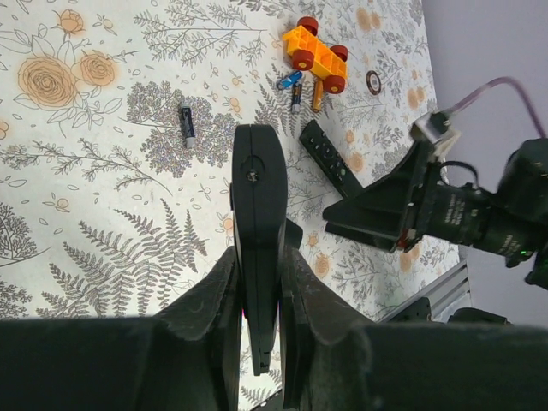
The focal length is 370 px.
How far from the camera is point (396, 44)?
0.67m

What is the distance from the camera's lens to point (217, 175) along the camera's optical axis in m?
0.38

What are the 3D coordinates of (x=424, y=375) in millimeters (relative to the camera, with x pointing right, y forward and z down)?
(13, 31, 14)

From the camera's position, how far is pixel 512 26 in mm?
684

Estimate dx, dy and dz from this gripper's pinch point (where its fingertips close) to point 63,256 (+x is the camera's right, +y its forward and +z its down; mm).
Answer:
(-156, 127, 18)

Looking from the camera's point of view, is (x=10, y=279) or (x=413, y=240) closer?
(x=10, y=279)

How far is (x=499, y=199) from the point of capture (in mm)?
349

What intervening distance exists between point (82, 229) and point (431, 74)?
29.13 inches

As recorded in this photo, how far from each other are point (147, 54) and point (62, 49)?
2.84 inches

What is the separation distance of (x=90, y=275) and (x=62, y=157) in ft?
0.31

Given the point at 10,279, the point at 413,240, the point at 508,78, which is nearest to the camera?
the point at 10,279

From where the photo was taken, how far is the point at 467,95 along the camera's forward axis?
0.76 meters

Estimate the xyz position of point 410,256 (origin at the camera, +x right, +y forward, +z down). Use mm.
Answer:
(239, 643, 89)

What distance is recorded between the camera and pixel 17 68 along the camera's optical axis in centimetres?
26.6

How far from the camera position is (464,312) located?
20.26 inches

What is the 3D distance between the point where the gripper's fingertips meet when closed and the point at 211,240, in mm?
227

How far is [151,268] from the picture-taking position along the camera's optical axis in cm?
32.3

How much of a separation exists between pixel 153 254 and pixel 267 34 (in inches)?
11.58

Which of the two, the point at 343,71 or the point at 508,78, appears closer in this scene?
the point at 343,71

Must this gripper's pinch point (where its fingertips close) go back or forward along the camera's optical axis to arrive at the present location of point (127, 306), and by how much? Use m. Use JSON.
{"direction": "forward", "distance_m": 0.156}

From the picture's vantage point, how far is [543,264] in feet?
1.11

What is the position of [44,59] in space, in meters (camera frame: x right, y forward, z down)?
(-0.175, 0.278, -0.111)

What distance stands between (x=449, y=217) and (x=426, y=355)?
1.226ft

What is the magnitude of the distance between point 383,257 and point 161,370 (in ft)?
1.89

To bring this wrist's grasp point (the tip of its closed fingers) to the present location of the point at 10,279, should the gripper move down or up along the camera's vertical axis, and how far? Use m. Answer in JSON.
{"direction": "down", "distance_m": 0.031}

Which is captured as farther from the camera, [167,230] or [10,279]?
[167,230]

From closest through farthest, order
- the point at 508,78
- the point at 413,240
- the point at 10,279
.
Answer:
the point at 10,279
the point at 413,240
the point at 508,78
